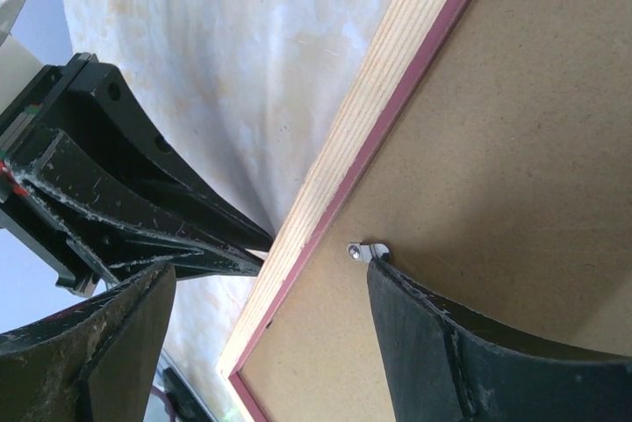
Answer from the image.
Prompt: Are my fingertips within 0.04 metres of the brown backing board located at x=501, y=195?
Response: no

